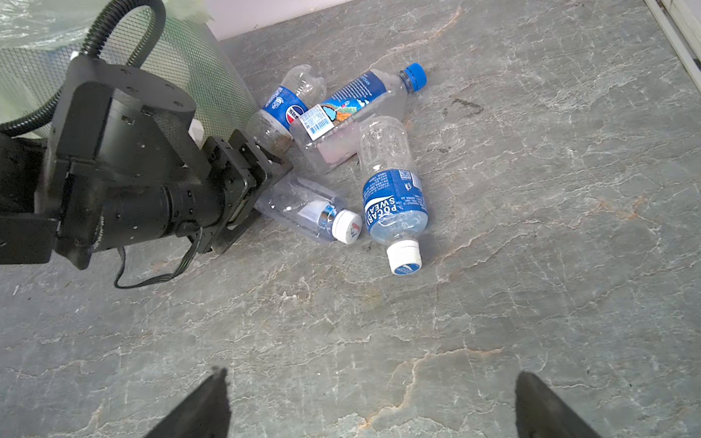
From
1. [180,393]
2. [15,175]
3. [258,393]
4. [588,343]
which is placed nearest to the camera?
[15,175]

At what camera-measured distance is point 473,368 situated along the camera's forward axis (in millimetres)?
292

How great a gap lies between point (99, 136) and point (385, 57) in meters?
0.40

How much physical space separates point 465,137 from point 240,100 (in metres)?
0.31

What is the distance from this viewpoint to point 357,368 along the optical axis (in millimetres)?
326

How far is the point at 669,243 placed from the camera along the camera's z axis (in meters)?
0.28

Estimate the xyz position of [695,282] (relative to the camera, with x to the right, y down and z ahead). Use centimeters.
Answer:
(28.4, 4.9, 25.9)

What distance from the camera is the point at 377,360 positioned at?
0.32 meters

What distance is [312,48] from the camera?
573mm

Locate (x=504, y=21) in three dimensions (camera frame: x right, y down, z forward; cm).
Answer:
(22.0, -26.4, 44.8)

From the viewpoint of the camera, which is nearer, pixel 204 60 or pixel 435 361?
pixel 435 361

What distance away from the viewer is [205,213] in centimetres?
31.8

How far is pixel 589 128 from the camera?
34.2 centimetres

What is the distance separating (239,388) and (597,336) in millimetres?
340

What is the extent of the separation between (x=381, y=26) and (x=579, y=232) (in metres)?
0.42

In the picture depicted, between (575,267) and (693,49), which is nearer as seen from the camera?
(575,267)

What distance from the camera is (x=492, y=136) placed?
379mm

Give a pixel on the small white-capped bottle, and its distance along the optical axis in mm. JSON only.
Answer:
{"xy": [302, 207], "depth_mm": 371}
